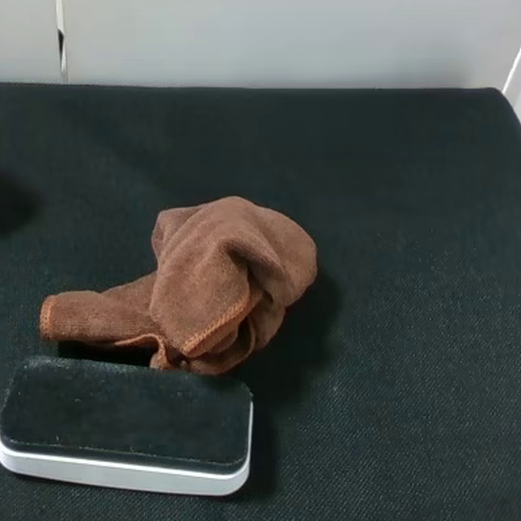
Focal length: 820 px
Quick check: width of the eraser? (Unit: centimeters) Format: JSON
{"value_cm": 6}
length the eraser please
(Unit: centimeters) Format: JSON
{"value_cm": 12}
Compute the norm of the vector from the cloth located at column 210, row 285 to the eraser located at column 125, row 424. (Unit: centimeters) Format: JSON
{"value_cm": 8}
